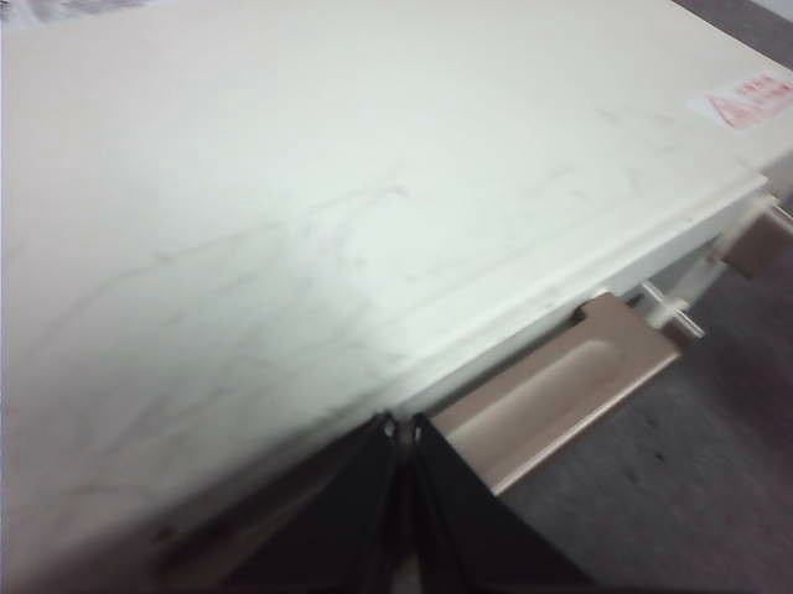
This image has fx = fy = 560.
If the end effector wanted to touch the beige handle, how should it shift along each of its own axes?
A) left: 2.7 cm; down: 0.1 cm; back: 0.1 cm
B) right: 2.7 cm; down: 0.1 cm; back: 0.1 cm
B

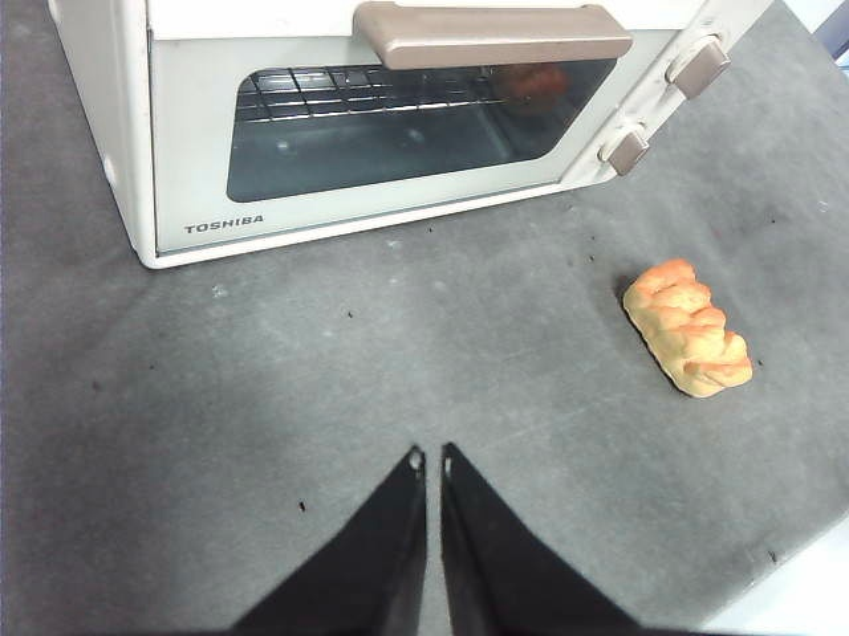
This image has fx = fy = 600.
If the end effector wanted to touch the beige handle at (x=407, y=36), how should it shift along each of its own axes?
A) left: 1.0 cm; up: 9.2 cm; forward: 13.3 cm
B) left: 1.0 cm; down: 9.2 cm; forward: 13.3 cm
A

